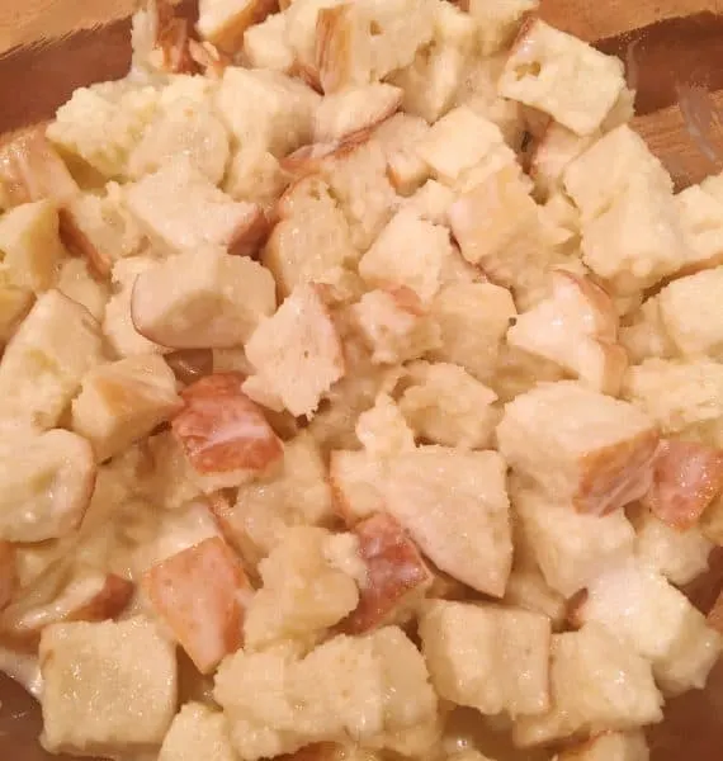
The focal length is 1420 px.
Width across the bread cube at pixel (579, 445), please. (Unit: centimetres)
3.4 cm
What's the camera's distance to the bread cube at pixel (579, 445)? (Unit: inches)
12.0 in
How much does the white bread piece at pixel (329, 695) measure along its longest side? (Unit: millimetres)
43 mm
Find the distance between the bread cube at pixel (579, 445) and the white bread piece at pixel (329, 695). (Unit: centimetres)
7.5 cm
